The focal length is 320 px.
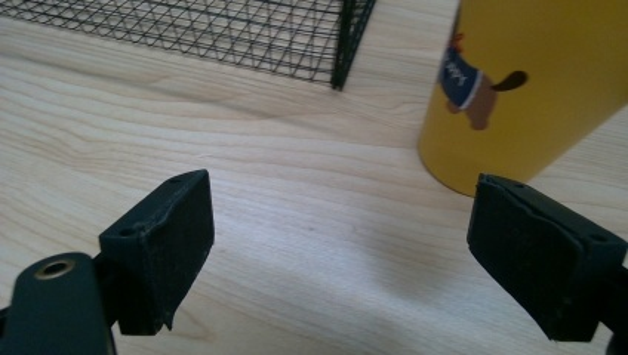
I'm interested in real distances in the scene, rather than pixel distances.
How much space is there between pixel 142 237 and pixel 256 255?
0.273 feet

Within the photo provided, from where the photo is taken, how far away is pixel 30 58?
215mm

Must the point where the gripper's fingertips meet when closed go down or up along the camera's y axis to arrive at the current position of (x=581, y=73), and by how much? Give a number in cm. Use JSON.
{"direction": "up", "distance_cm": 3.9}

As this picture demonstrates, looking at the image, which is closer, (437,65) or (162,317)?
(162,317)

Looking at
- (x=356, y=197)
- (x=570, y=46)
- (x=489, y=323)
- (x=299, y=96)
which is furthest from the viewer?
(x=299, y=96)

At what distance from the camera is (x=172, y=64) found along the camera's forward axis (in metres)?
0.218

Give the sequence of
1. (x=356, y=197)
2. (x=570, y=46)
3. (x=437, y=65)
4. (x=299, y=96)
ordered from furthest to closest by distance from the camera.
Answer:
(x=437, y=65)
(x=299, y=96)
(x=356, y=197)
(x=570, y=46)

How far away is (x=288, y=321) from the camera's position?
0.126 metres

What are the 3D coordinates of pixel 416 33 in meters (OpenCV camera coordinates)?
(0.083, -0.115, 0.256)

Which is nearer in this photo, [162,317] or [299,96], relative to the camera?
[162,317]

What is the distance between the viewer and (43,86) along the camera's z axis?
0.654 feet

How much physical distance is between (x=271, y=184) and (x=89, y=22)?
20.6 cm

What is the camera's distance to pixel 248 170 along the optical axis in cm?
16.8

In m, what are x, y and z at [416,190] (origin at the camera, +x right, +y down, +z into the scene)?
(0.053, 0.007, 0.166)

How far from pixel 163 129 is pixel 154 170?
3.0cm

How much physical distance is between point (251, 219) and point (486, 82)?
0.113 meters

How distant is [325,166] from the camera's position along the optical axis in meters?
0.172

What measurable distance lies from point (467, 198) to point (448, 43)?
3.03 inches

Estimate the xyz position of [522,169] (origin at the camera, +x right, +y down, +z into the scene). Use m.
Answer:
(0.092, -0.003, 0.141)

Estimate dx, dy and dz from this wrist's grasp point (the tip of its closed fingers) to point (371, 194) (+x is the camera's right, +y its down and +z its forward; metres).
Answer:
(0.020, 0.002, 0.051)

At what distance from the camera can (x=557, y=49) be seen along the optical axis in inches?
3.81

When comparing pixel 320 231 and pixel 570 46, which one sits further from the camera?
pixel 320 231

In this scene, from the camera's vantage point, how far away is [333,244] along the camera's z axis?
0.146 m

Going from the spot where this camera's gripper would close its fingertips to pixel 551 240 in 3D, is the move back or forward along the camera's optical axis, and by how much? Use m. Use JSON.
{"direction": "back", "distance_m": 0.046}

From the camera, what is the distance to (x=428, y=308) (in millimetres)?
132

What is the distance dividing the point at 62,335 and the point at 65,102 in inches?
7.73

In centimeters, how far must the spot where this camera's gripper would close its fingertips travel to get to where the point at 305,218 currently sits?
4.5
